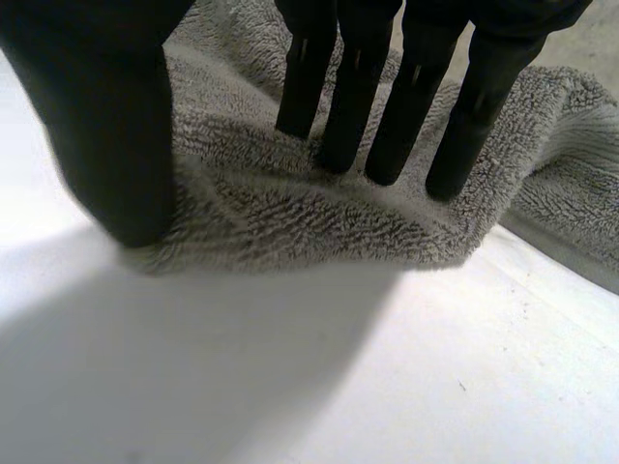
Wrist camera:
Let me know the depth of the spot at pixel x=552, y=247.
about 23.3 centimetres
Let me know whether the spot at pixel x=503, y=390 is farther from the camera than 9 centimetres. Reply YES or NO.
YES
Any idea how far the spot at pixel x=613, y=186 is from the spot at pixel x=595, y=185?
about 0.8 centimetres
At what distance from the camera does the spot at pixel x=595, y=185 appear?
about 21.6 centimetres
